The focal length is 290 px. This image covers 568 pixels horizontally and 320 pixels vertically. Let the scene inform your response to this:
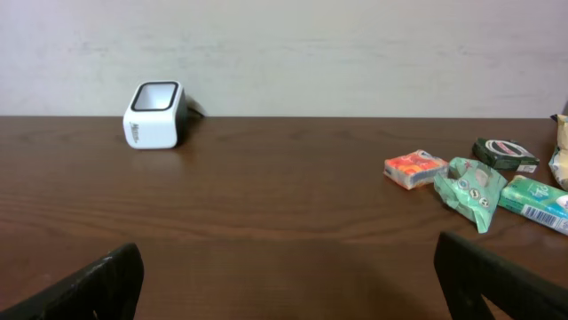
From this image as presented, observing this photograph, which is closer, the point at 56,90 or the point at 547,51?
the point at 547,51

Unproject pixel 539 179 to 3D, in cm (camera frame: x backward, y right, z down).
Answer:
(-41.6, 37.6, 3.0)

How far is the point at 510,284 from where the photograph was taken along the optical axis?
64mm

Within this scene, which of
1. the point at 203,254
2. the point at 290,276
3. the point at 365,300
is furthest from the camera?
the point at 203,254

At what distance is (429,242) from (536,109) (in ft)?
1.613

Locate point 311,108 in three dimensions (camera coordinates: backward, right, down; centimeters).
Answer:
(-59.5, 6.3, -10.5)

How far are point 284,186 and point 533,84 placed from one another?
1.802 feet

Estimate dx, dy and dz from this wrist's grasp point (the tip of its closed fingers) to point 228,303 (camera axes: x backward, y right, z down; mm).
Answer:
(-165, -48, 96)

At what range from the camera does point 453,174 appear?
394 millimetres

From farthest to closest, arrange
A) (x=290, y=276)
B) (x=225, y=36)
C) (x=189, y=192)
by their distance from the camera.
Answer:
(x=225, y=36) → (x=189, y=192) → (x=290, y=276)

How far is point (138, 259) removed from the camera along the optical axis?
8.7cm

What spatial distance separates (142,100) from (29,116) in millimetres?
355

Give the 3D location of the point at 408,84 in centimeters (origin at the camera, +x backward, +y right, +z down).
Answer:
(-56.8, 25.2, -14.6)

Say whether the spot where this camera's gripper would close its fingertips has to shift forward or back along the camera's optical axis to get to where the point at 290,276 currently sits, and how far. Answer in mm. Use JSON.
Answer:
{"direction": "forward", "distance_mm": 188}

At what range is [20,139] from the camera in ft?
1.794

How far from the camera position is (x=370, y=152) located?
19.22 inches

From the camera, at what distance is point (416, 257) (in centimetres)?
30.0

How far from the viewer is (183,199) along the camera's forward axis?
1.269 ft

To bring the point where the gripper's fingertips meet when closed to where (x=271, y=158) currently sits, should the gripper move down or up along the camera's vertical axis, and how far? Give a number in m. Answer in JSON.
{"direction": "up", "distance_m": 0.035}

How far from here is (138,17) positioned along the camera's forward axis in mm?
511

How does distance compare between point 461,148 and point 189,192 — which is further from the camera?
point 461,148

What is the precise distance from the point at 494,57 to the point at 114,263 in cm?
68.0

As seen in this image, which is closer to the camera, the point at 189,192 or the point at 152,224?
the point at 152,224

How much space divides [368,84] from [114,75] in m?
0.505

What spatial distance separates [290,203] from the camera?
0.379 meters

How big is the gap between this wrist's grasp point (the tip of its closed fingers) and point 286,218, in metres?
0.262

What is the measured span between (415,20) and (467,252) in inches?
21.33
